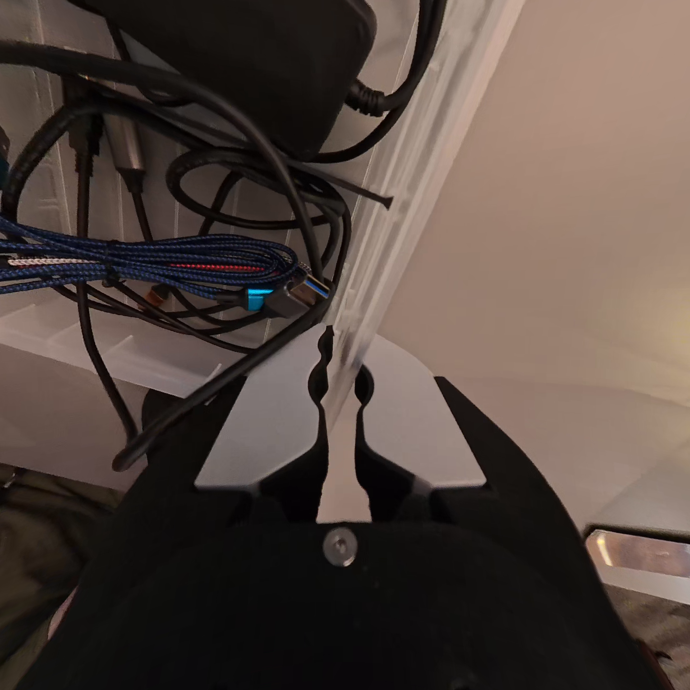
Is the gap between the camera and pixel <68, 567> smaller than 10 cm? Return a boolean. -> false
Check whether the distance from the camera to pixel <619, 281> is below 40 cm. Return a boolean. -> true
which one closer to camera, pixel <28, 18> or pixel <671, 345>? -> pixel <28, 18>
